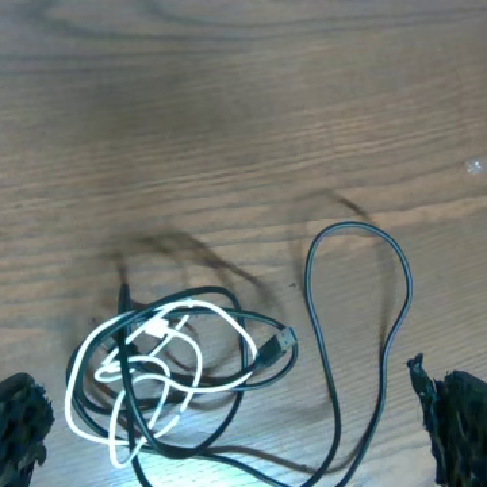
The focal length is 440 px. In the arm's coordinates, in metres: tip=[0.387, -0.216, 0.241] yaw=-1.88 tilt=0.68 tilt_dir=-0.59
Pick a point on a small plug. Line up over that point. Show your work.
Small plug: at (276, 345)
Where the gripper would land: (168, 348)
Gap right in the picture ≈ 0.068 m
Gap up in the picture ≈ 0.004 m
Picture right, in the arm's axes = (cos(yaw), sin(yaw)) = (cos(-1.88), sin(-1.88)) = (-0.304, -0.953)
Picture up, in the arm's axes = (-sin(yaw), cos(yaw)) = (0.953, -0.304)
Move = gap right × picture right + gap up × picture up = 0.068 × (-0.304, -0.953) + 0.004 × (0.953, -0.304) = (-0.017, -0.066) m
Target = tip + move = (0.387, -0.216) + (-0.017, -0.066) = (0.370, -0.282) m
Length of the move = √((-0.017)² + (-0.066)²) = 0.068 m
Already lined up (within 0.02 m)? 0.068 ≥ 0.02, so no
